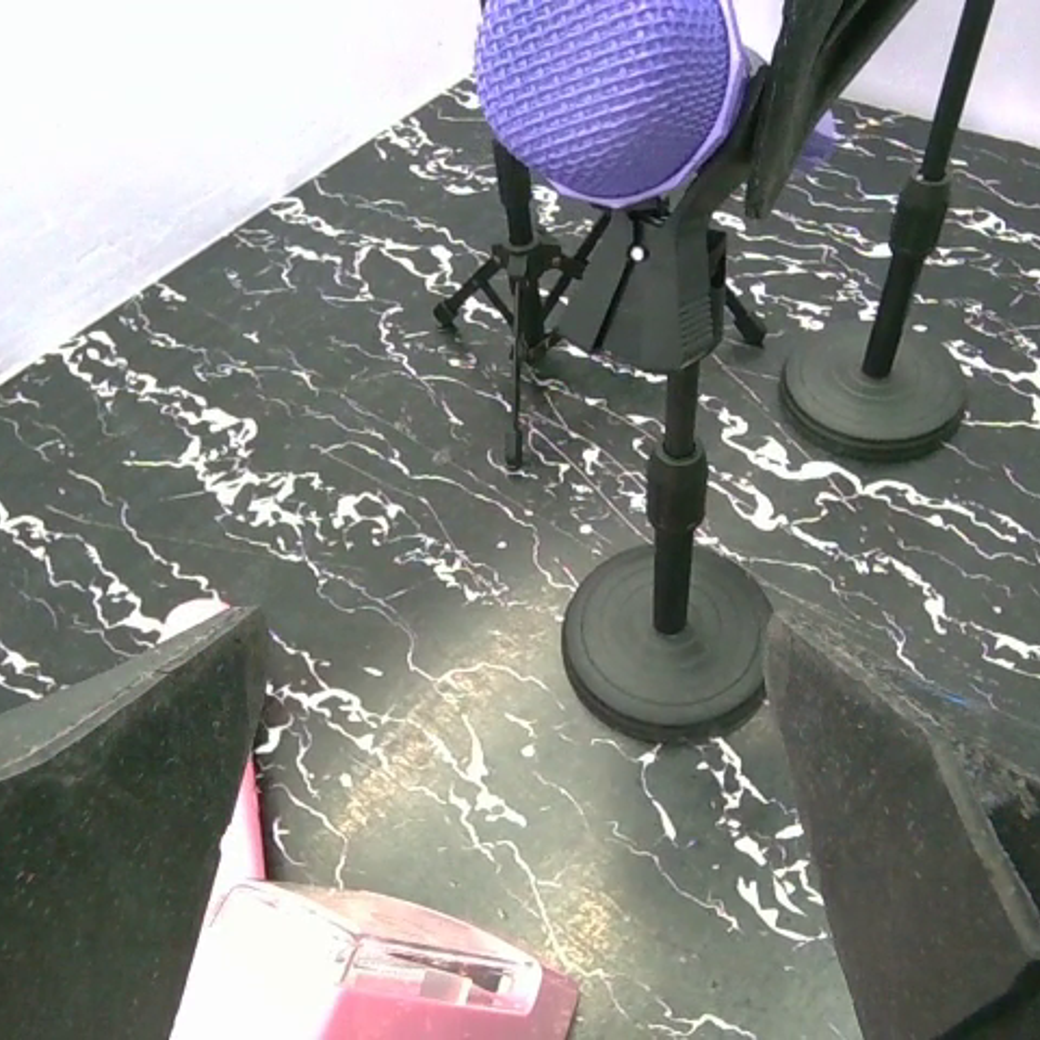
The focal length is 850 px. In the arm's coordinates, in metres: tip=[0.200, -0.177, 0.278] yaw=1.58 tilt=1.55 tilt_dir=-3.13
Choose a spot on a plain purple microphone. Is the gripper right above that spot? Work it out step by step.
Plain purple microphone: at (612, 96)
Going straight down, the gripper lands at: (586, 960)
Offset right in the picture ≈ 0.023 m
Offset up in the picture ≈ 0.083 m
Picture right, in the arm's axes = (cos(yaw), sin(yaw)) = (cos(1.58), sin(1.58)) = (-0.009, 1.000)
Picture up, in the arm's axes = (-sin(yaw), cos(yaw)) = (-1.000, -0.009)
Move = offset right · picture right + offset up · picture up = 0.023 · (-0.009, 1.000) + 0.083 · (-1.000, -0.009) = (-0.083, 0.022) m
New position = tip + move = (0.200, -0.177) + (-0.083, 0.022) = (0.117, -0.155) m
Length of the move = √((-0.083)² + 0.022²) = 0.086 m
Lined up (within 0.02 m)? 0.086 ≥ 0.02, so no
